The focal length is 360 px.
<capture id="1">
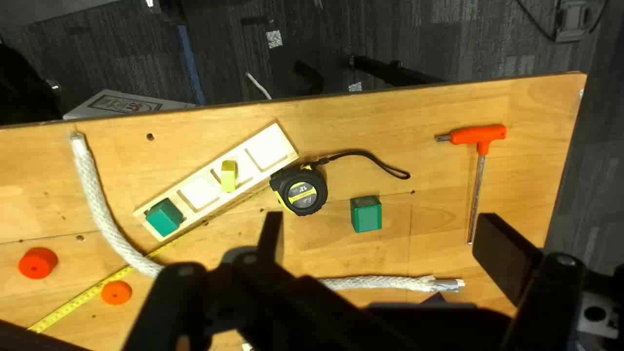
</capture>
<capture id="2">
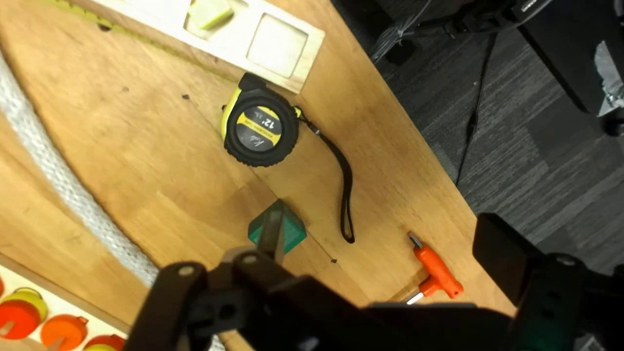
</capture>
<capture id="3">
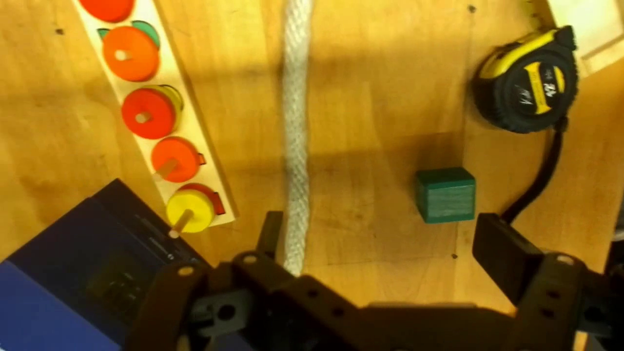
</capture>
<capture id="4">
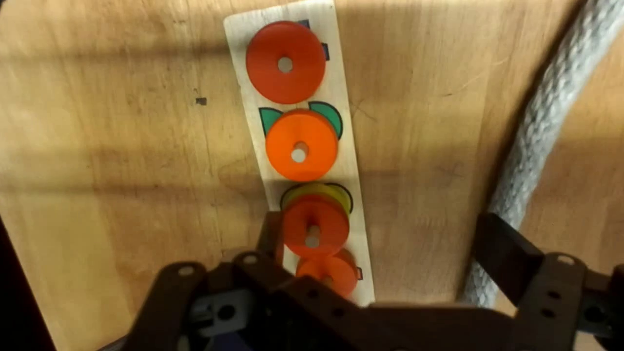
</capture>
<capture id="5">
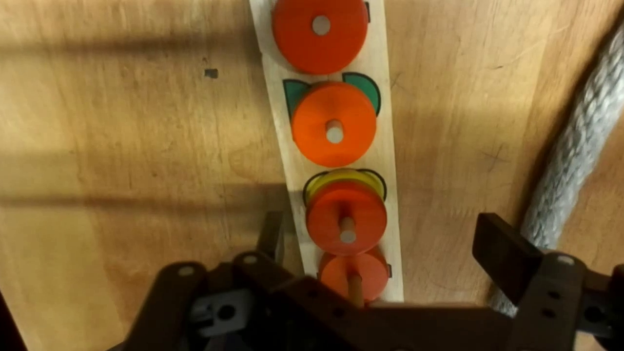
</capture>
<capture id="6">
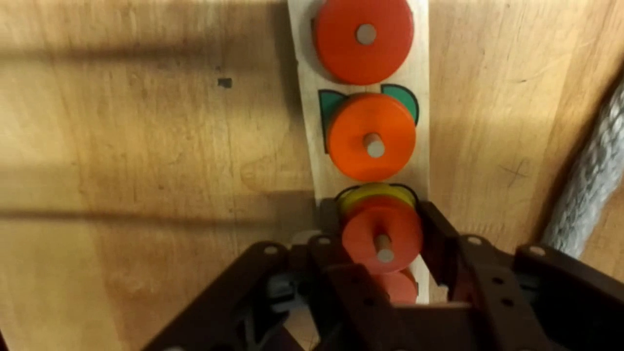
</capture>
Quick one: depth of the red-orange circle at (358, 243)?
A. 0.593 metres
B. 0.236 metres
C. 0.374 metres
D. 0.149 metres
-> D.
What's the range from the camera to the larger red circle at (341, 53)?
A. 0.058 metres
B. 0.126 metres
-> B.
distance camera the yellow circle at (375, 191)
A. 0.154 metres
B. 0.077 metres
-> A.
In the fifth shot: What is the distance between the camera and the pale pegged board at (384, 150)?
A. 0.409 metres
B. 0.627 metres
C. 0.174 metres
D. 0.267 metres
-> C.
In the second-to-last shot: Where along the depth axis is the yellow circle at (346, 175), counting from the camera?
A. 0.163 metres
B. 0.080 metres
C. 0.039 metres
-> A.
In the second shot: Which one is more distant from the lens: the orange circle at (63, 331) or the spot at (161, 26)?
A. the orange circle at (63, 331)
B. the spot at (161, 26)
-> A.
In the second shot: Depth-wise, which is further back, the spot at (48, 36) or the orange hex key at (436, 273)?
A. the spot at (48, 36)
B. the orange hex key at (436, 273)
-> B.
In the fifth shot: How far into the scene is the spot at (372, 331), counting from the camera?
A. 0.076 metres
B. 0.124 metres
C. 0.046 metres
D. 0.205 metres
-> A.
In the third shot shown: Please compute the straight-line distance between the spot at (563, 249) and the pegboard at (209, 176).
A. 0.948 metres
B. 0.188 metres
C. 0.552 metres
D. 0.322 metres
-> D.
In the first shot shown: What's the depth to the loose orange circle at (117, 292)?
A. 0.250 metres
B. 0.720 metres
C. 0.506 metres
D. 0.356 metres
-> C.
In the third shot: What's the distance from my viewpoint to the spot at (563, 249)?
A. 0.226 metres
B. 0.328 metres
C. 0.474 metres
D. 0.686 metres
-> B.
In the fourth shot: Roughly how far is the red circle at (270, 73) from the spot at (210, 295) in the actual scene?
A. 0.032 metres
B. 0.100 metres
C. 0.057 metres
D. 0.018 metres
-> B.
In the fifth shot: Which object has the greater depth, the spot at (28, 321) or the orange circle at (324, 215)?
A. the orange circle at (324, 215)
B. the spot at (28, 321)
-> B.
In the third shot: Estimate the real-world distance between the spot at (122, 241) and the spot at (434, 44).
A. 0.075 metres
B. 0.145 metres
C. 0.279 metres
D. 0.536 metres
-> C.
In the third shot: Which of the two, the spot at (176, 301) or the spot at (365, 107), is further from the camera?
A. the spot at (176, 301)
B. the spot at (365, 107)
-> B.
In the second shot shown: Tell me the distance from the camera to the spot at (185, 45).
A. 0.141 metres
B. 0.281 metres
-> B.
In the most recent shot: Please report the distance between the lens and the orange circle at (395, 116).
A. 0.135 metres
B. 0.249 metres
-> A.
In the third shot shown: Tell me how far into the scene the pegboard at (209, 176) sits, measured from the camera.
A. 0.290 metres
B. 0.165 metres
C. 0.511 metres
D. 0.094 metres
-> A.
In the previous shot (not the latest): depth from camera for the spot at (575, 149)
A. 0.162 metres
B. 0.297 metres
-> A.
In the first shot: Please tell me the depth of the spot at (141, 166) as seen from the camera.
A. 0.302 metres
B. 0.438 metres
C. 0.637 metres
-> B.
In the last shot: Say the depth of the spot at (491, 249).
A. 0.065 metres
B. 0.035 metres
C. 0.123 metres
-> C.
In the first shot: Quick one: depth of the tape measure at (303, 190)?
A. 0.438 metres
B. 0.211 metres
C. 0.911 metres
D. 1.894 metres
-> A.
